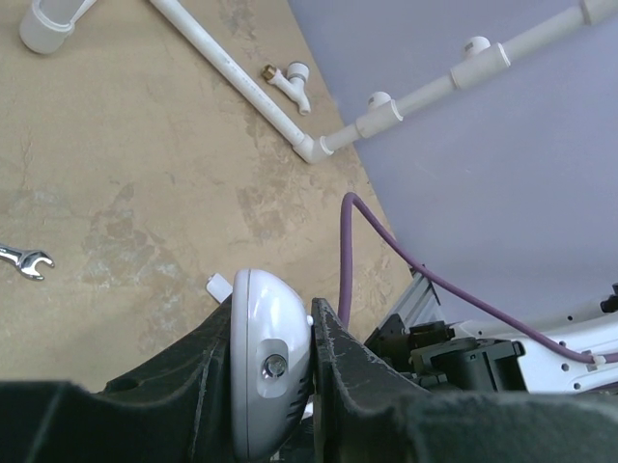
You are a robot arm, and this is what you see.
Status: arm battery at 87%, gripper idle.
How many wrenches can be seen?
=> There is one wrench in view.
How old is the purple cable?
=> Can't tell from the photo.
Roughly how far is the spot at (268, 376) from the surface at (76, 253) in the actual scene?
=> 33.5 cm
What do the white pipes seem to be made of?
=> They seem to be made of plastic.
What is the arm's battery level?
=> The arm's battery is at 87%.
